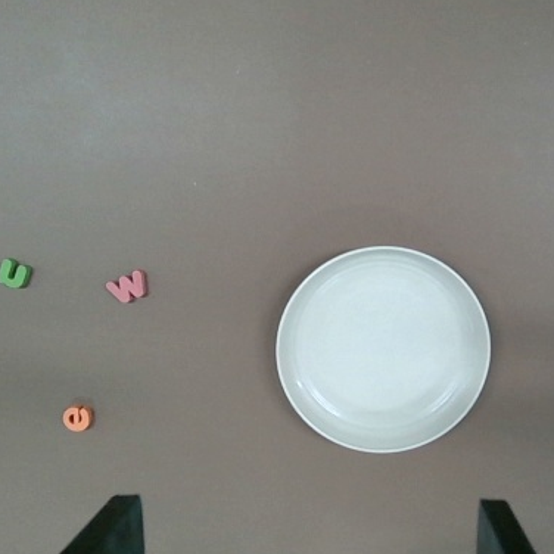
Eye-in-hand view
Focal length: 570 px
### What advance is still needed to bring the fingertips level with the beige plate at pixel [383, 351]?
38.4 centimetres.

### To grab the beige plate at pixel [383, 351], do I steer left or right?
Right.

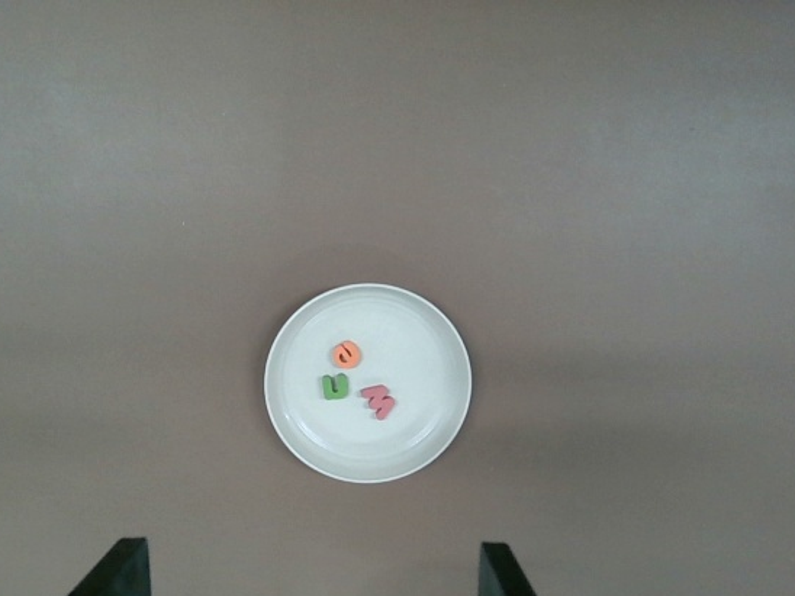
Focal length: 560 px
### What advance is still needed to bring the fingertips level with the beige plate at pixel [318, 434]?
39.8 centimetres.

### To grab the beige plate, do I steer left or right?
Left.

